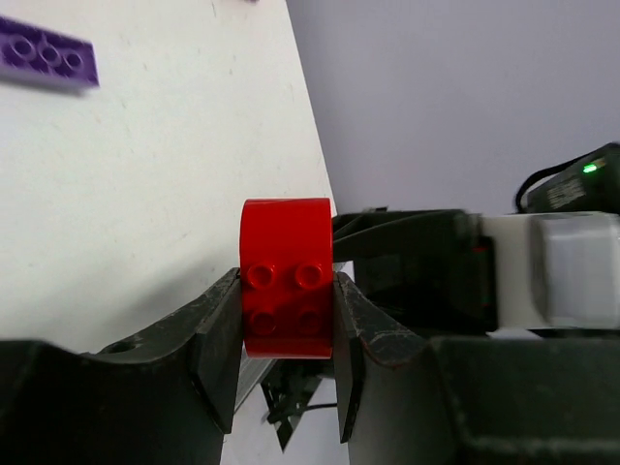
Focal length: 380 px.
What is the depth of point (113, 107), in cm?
31.5
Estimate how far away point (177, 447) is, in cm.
7.2
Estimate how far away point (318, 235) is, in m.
0.133
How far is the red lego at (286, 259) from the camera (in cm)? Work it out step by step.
Physical size ≈ 5.9 cm
Opposite edges: (286, 199), (286, 357)
Apparent size = 357 − 199 = 158 px
Distance = focal length × physical size / apparent size = 380 × 5.9 / 158 = 14.2 cm
